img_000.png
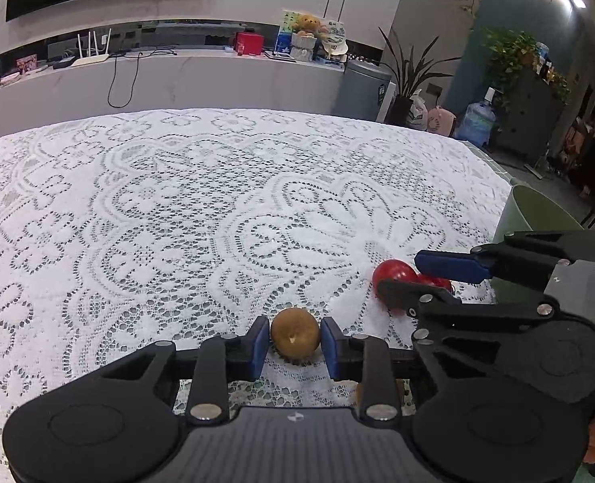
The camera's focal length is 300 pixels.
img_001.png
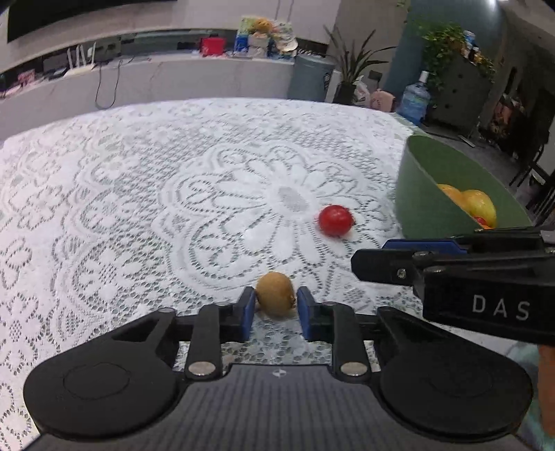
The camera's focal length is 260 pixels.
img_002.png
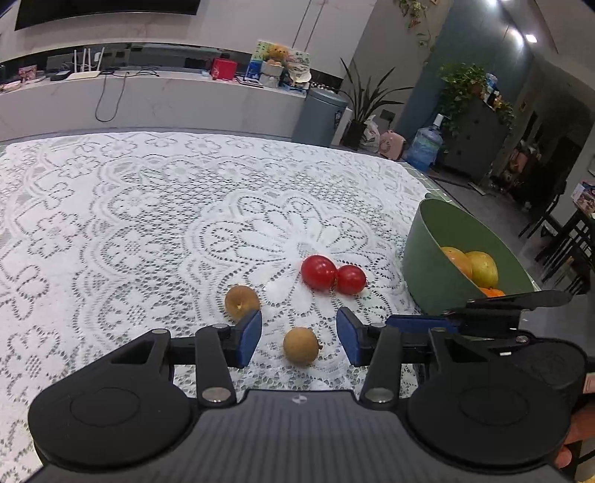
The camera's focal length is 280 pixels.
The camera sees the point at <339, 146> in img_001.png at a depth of 0.37 meters.
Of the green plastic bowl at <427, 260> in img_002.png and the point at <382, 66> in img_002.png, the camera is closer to the green plastic bowl at <427, 260> in img_002.png.
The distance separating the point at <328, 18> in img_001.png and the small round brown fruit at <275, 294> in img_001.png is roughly 2.19 meters.
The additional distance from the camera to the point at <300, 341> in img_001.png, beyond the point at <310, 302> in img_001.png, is 0.04 meters.
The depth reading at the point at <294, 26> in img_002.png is 1.43 meters.
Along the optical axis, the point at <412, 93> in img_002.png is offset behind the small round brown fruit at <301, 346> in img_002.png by 1.94 meters.
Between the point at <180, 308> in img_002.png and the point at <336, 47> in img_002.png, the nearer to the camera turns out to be the point at <180, 308> in img_002.png.
